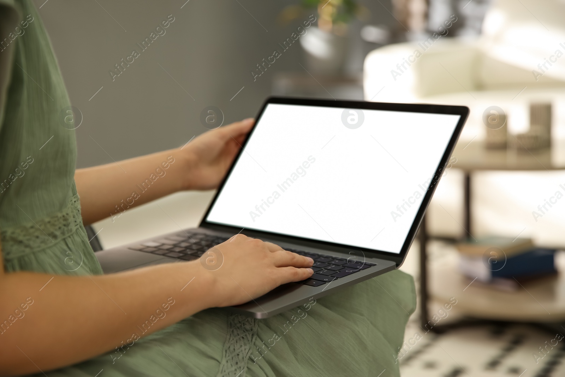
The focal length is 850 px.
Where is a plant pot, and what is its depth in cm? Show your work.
Location: (324, 51)
Opposite edges: (308, 30), (341, 71)
Apparent size = sqrt((341 - 308)**2 + (71 - 30)**2) = 53 px
Actual size ~ 15.2 cm
Depth = focal length * actual size / apparent size = 850 * 15.2 / 53 = 243.8 cm
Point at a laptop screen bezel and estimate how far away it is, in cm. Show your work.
Location: (351, 105)
Opposite edges: (199, 225), (466, 119)
Apparent size = sqrt((466 - 199)**2 + (225 - 119)**2) = 287 px
Actual size ~ 28.2 cm
Depth = focal length * actual size / apparent size = 850 * 28.2 / 287 = 83.5 cm
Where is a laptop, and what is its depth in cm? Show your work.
Location: (319, 193)
Opposite edges: (107, 272), (466, 117)
Apparent size = sqrt((466 - 107)**2 + (272 - 117)**2) = 391 px
Actual size ~ 39.2 cm
Depth = focal length * actual size / apparent size = 850 * 39.2 / 391 = 85.2 cm
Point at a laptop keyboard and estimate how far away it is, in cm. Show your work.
Location: (207, 241)
Opposite edges: (131, 246), (375, 265)
Apparent size = sqrt((375 - 131)**2 + (265 - 246)**2) = 245 px
Actual size ~ 24.3 cm
Depth = focal length * actual size / apparent size = 850 * 24.3 / 245 = 84.3 cm
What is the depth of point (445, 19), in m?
2.762
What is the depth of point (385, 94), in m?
1.993
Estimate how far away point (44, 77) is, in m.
0.669
